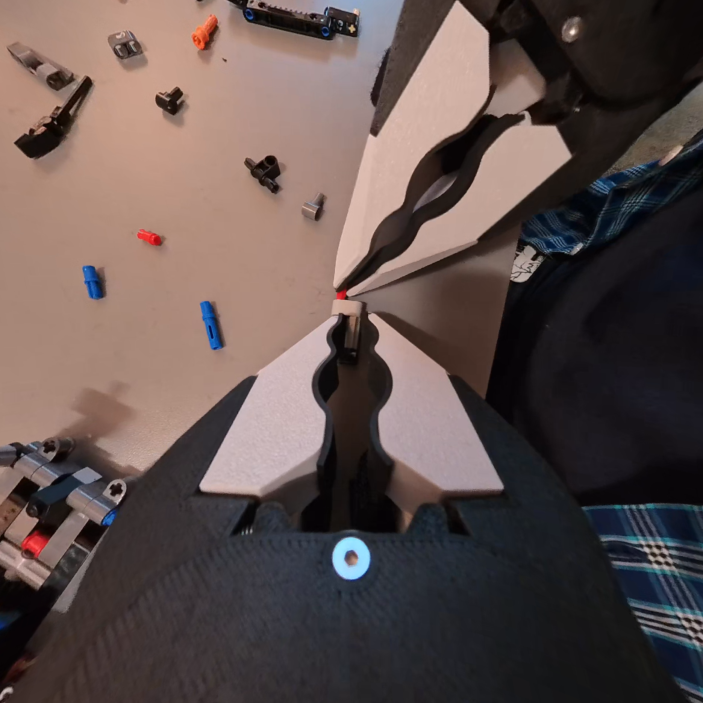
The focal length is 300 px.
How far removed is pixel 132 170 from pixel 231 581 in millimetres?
203

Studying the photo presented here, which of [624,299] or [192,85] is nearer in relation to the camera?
[624,299]

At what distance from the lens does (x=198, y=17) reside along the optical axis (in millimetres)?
190

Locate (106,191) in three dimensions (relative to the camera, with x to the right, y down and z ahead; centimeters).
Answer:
(-12.9, -8.4, 16.0)

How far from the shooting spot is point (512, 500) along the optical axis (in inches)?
2.42

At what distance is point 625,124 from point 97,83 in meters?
0.261

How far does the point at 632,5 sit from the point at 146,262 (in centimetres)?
20.3

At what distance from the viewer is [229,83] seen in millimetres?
181

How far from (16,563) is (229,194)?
18.1cm

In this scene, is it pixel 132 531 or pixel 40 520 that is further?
pixel 40 520

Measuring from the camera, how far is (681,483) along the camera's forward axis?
0.107 metres

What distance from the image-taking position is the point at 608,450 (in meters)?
0.127

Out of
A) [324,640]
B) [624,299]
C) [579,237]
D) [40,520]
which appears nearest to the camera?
[324,640]

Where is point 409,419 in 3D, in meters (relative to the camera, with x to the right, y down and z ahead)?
(0.016, 0.018, 0.079)

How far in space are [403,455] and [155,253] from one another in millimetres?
158

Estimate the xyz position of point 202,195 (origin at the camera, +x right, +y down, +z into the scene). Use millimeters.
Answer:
(-80, -85, 164)

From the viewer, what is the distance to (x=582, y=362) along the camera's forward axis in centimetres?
14.9

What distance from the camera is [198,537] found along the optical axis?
0.056 m

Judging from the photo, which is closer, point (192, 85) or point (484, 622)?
point (484, 622)

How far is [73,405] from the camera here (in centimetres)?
13.7

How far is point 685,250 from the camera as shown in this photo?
0.451ft

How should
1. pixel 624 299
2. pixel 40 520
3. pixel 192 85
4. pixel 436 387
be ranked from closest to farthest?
1. pixel 436 387
2. pixel 40 520
3. pixel 624 299
4. pixel 192 85

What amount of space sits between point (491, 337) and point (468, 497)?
116 mm
